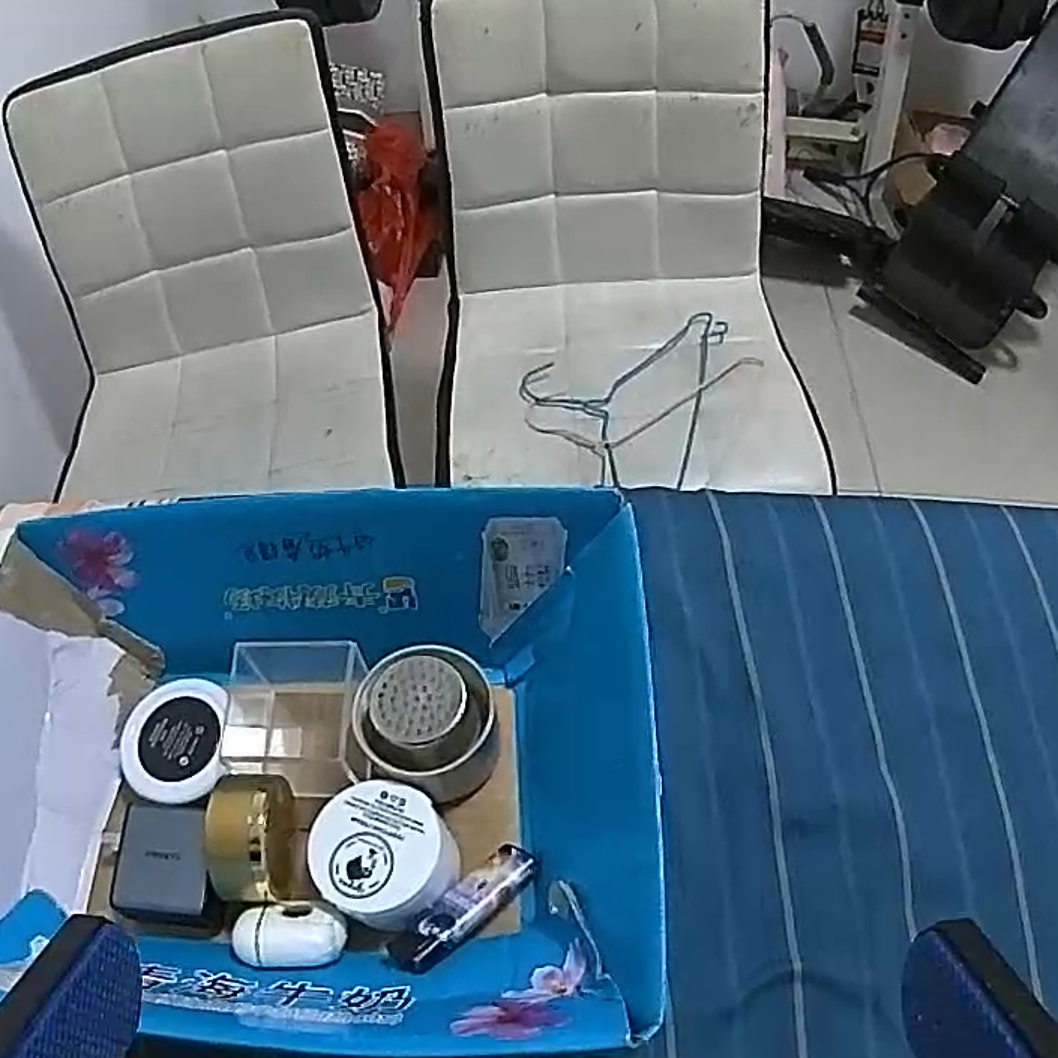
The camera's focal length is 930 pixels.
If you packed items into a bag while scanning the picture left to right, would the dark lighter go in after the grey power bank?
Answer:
yes
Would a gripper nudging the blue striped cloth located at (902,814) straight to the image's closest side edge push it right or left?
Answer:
right
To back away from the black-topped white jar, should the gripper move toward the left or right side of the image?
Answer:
right
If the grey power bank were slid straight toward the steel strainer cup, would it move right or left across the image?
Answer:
right
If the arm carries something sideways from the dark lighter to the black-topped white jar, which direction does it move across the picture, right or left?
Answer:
left
